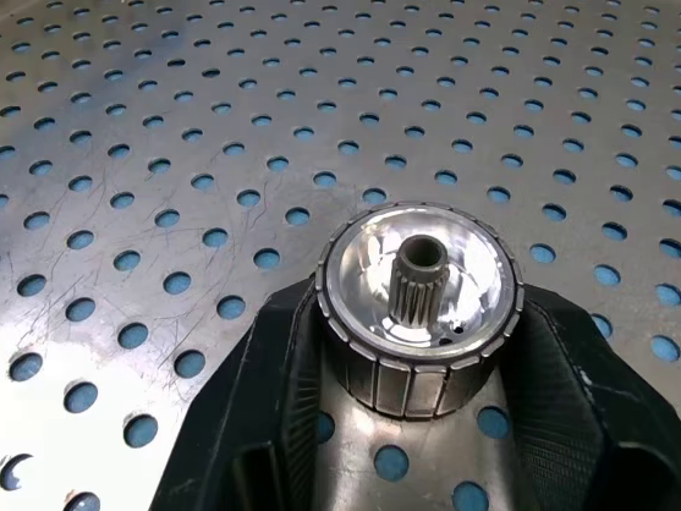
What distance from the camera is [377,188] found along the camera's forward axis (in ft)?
0.43

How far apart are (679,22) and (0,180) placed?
0.25 metres

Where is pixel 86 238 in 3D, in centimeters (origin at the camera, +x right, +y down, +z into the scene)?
(-6.5, -0.4, 12.3)

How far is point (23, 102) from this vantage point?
0.16 meters

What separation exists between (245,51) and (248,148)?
2.19 inches

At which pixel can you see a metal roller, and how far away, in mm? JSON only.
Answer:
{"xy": [421, 286], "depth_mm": 80}

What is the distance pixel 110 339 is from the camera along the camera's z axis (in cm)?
10.5

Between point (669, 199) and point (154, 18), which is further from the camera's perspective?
point (154, 18)

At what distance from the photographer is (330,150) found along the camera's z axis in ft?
0.47

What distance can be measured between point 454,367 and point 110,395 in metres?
0.07

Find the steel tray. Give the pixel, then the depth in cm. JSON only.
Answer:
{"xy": [149, 133], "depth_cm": 14.8}

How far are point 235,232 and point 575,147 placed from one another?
10.5cm

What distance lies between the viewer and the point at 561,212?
12.8 cm

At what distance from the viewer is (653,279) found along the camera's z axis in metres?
0.11

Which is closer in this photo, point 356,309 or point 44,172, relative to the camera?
point 356,309

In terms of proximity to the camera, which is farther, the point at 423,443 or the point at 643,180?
the point at 643,180

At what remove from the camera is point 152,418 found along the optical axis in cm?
9.5

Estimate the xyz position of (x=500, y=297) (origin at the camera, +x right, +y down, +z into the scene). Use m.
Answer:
(0.028, 0.008, 0.085)

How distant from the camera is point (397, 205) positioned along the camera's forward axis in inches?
3.84
